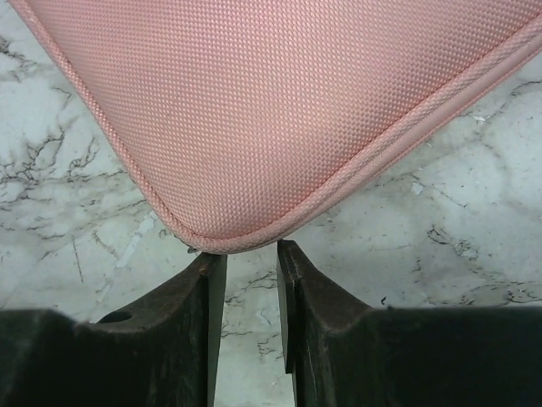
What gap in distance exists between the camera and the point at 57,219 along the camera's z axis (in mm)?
240

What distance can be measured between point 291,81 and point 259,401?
0.19 meters

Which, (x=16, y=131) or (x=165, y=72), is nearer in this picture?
(x=165, y=72)

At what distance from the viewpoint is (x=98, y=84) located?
0.416 feet

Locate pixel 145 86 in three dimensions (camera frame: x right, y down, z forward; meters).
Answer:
(-0.042, -0.039, 0.120)

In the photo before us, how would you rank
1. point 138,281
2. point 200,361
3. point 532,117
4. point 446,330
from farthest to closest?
point 138,281 → point 532,117 → point 200,361 → point 446,330

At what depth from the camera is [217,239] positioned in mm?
119

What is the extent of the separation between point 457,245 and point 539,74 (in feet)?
0.33

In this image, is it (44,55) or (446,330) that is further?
(44,55)

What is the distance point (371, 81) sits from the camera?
0.350 ft

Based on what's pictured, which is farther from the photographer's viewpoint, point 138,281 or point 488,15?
point 138,281

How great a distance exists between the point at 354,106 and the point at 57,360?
0.10 meters

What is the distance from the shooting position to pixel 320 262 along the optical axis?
0.21m

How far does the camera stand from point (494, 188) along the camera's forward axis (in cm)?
19.5

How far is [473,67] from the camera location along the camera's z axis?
10.7 centimetres

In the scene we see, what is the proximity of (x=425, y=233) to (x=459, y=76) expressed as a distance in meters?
0.11

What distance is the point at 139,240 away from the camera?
9.07 inches

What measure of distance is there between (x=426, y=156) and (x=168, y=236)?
0.532 ft

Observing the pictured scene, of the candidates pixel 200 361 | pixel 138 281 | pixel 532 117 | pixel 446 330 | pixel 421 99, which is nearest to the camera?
pixel 446 330

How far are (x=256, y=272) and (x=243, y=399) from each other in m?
0.08

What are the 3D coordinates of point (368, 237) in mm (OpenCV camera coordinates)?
(56, 19, 206)

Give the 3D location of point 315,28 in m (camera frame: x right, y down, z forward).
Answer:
(0.013, -0.053, 0.109)

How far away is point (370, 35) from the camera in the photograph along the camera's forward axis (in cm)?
10.7
